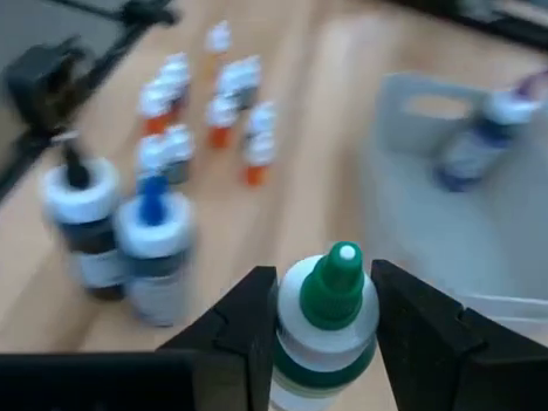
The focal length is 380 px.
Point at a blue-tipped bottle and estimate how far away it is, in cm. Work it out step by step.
Location: (153, 221)
Edge pixels: (121, 250), (190, 250)
Size in the image = 190 − 121 = 69 px
Physical size ≈ 2.9 cm
Distance from the camera = focal length × physical size ÷ size in the image = 380 × 2.9 ÷ 69 = 16.0 cm
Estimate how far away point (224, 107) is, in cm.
29.6
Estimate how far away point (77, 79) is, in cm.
29.3
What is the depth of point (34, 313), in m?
0.216
